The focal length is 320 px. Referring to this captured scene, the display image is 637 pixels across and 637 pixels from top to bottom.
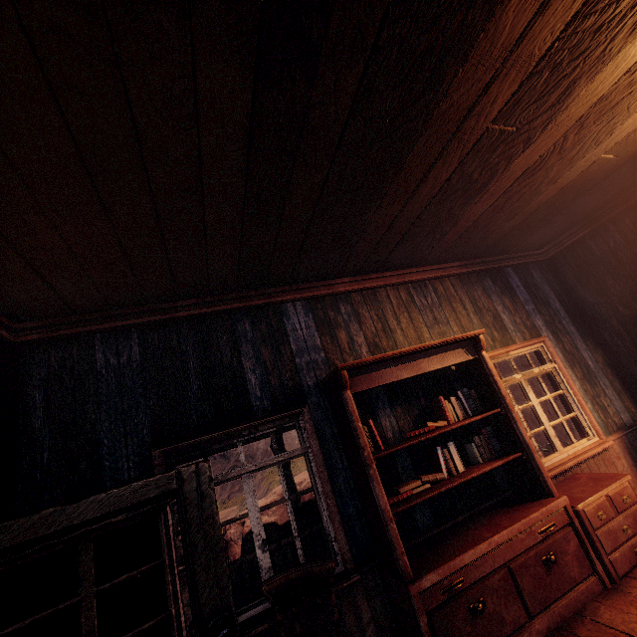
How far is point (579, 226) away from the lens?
520cm

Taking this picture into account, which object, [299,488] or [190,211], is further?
[299,488]

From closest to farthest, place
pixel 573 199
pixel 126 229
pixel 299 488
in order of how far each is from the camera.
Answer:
pixel 126 229, pixel 573 199, pixel 299 488

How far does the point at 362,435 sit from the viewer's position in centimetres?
305

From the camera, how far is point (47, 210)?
2.09 metres

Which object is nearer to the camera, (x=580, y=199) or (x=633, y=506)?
(x=633, y=506)

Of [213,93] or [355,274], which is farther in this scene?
[355,274]

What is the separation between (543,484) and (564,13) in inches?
158

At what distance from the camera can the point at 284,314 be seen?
4016 millimetres

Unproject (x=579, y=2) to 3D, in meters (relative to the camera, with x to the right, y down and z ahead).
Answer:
(1.56, -1.88, 1.90)

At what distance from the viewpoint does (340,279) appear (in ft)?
14.3

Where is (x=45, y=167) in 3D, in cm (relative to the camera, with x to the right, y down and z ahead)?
(-158, -87, 184)

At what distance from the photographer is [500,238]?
15.6 ft

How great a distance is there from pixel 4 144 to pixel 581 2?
3.37 meters

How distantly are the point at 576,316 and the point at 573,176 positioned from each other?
2771 mm

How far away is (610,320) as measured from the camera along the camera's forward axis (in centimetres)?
511

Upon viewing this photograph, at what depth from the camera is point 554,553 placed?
3.03 metres

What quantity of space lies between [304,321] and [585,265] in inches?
192

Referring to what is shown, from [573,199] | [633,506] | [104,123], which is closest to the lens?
[104,123]

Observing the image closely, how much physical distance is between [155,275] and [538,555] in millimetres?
4485

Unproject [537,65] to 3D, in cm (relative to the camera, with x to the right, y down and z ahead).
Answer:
(152, -176, 221)

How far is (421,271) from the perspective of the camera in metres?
4.84

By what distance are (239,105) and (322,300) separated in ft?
8.71
